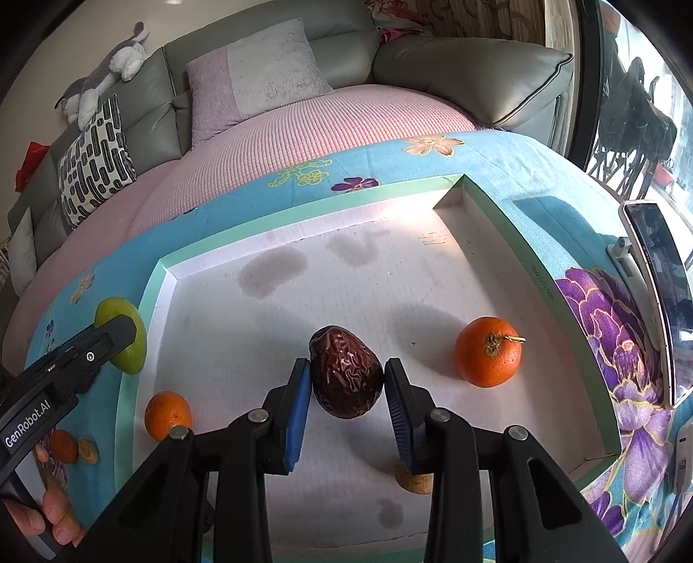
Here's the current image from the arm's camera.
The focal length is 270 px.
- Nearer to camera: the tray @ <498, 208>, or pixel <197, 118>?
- the tray @ <498, 208>
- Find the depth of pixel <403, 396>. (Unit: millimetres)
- 86 millimetres
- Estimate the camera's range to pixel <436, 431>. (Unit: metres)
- 0.070 metres
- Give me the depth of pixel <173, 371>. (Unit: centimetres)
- 16.8 centimetres
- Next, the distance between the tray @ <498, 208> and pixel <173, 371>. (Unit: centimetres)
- 27.1 centimetres
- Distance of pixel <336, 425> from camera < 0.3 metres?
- yep
